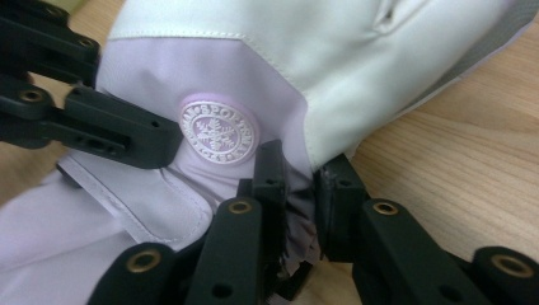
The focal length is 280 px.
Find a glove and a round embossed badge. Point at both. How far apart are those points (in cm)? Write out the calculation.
Glove: at (298, 73), depth ≈ 7.9 cm
Round embossed badge: at (219, 130), depth ≈ 8.9 cm
Difference across the image ≈ 2.9 cm
Depth difference = 8.9 - 7.9 = 1.0 cm
Straight-line distance = √(difference across the image² + depth difference²) = √(2.9² + 1.0²) = 3.1 cm
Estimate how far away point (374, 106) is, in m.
0.079
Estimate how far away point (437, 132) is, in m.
0.125
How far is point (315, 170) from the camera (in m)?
0.091
